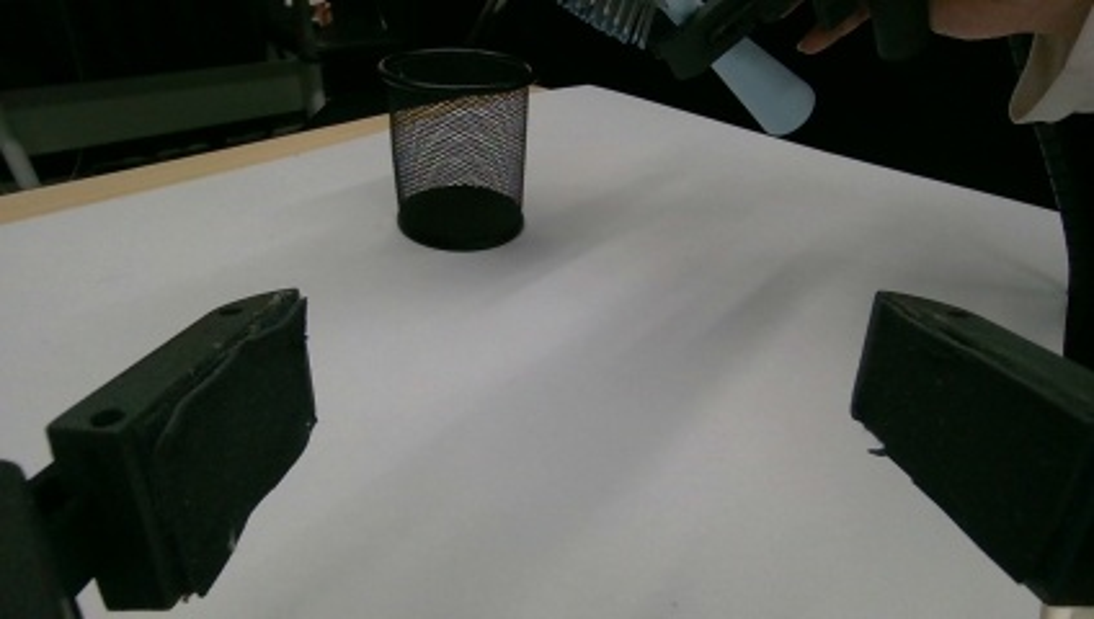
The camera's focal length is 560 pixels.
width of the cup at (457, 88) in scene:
3.0 inches
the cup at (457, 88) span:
5.0 inches
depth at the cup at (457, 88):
11.2 inches
